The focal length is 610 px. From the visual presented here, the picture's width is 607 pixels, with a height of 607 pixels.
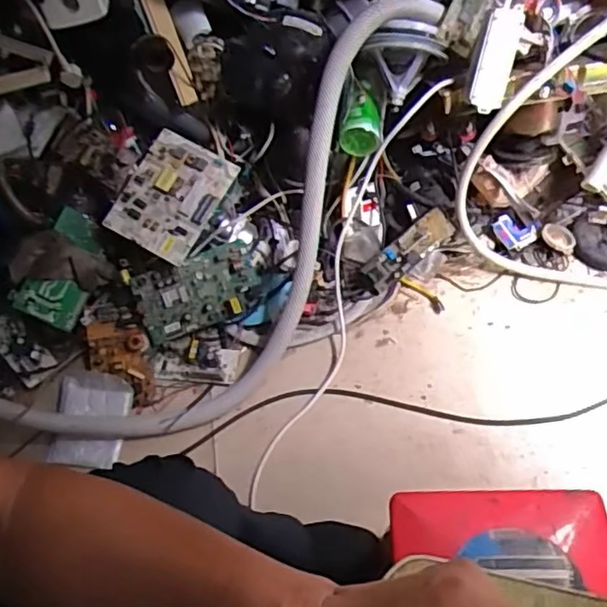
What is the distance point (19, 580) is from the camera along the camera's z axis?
0.39m

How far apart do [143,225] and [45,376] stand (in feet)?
1.09

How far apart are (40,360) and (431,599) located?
93.1cm

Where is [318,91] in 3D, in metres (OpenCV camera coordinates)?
(0.024, -0.342, 0.983)

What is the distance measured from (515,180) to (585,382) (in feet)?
1.23

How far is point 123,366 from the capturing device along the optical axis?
1.06 meters

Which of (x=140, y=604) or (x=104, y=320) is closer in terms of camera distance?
(x=140, y=604)

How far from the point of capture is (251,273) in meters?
1.08

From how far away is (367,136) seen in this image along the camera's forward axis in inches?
39.66

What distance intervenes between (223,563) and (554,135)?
963mm

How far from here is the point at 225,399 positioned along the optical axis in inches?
40.78

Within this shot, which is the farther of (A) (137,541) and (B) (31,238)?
(B) (31,238)

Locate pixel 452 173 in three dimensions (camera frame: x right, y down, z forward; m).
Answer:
(0.271, -0.237, 1.111)

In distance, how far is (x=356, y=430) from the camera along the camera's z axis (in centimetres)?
101.6

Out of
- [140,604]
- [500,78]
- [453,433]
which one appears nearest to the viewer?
[140,604]

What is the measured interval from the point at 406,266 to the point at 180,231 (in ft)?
1.29

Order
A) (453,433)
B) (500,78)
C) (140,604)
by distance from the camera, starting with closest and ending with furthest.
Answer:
(140,604) → (500,78) → (453,433)

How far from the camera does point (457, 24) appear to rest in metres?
0.94

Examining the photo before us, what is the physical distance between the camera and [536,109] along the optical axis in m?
0.97

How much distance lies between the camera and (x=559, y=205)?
1126 millimetres

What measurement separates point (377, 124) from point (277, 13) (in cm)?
24.8

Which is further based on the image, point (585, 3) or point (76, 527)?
point (585, 3)

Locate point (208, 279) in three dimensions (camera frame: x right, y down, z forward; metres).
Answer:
(-0.166, -0.043, 1.067)
